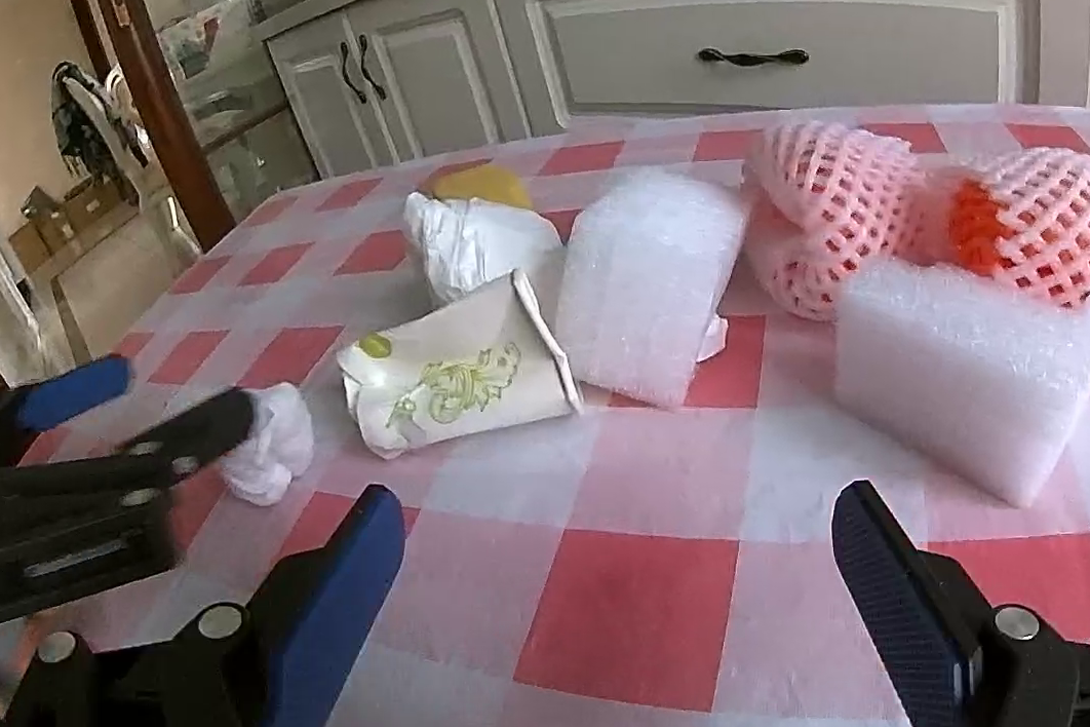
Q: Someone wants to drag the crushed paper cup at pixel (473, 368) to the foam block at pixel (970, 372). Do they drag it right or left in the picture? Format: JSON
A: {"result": "right"}
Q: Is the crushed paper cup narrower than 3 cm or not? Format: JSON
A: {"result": false}
